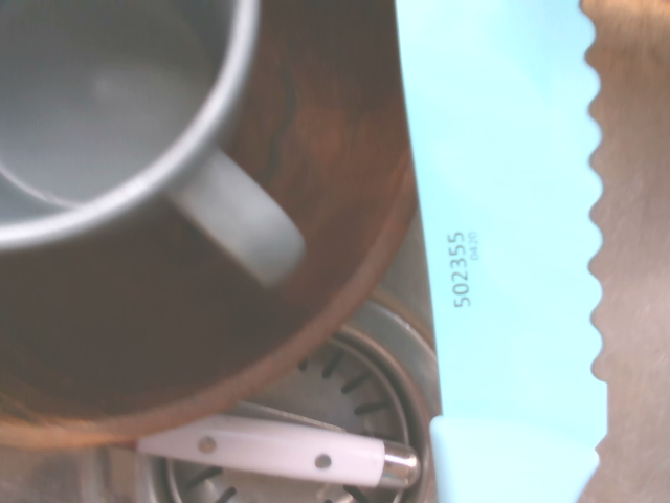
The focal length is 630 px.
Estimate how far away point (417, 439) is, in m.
0.208
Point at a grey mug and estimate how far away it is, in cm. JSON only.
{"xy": [126, 114], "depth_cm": 18.8}
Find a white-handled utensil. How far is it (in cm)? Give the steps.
Position in the image: (273, 450)
Endpoints: (274, 475), (283, 423)
Span in pixels = √((283 - 274)² + (475 - 423)²) = 53 px
Physical span ≈ 1.5 cm
Distance from the camera = focal length · physical span / span in pixels = 630 · 1.5 / 53 = 17.8 cm
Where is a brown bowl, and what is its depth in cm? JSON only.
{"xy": [313, 262], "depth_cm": 16.9}
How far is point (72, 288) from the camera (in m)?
0.176
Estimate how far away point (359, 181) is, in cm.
17.2
